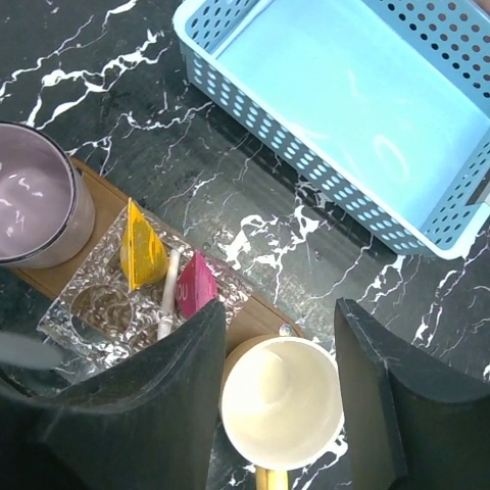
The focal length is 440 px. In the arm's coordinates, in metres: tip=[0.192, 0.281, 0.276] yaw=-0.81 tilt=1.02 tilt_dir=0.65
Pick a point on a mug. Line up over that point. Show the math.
Mug: at (4, 203)
Going straight down, the gripper lands at: (226, 309)
Gap right in the picture ≈ -0.174 m
Gap up in the picture ≈ 0.081 m
Picture right, in the arm's axes = (cos(yaw), sin(yaw)) = (cos(-0.81), sin(-0.81)) = (0.689, -0.724)
Picture up, in the arm's axes = (-sin(yaw), cos(yaw)) = (0.724, 0.689)
Move = gap right × picture right + gap up × picture up = -0.174 × (0.689, -0.724) + 0.081 × (0.724, 0.689) = (-0.061, 0.182) m
New position = tip + move = (0.192, 0.281) + (-0.061, 0.182) = (0.131, 0.463) m
Length of the move = √((-0.061)² + 0.182²) = 0.192 m
Lined up to begin with (within 0.02 m)? 0.192 ≥ 0.02, so no
